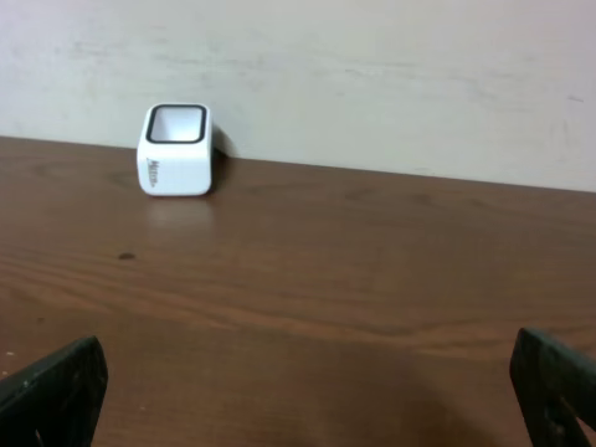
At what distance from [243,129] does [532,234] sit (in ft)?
1.316

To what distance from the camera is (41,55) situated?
1.881ft

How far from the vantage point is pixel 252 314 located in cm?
33.6

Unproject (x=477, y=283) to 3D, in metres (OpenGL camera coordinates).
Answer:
(0.171, -0.057, -0.381)

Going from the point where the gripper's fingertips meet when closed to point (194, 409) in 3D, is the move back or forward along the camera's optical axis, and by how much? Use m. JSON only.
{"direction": "forward", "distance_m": 0.167}

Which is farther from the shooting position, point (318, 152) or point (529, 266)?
point (318, 152)

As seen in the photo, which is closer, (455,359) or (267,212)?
(455,359)

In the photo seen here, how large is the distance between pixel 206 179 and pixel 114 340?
231mm

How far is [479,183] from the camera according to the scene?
574 millimetres

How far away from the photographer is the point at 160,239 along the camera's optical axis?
0.426 m

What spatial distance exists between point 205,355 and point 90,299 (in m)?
0.123

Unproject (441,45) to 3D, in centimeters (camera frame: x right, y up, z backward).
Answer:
(17.8, 22.1, -49.4)

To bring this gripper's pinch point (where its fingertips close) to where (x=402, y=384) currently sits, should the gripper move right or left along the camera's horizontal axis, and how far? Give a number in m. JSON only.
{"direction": "right", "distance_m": 0.073}

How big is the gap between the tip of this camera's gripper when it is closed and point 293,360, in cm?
21.3

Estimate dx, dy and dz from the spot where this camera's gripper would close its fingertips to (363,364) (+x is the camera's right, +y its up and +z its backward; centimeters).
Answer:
(4.7, -6.9, -20.1)

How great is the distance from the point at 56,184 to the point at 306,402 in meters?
0.440

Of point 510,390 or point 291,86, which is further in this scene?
point 291,86

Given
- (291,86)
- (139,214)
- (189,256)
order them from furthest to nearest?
(291,86)
(139,214)
(189,256)

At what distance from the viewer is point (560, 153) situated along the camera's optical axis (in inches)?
21.28

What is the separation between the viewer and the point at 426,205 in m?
0.512

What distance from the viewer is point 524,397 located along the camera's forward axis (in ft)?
0.299

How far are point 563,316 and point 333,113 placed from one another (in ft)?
1.189

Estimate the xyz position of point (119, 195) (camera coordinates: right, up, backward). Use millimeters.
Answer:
(-221, 35, -502)

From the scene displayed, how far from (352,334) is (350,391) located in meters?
0.053

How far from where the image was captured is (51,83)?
59.4cm

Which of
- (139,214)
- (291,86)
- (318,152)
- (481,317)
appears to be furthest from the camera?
(318,152)

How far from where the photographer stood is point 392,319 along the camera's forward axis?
33.8 centimetres
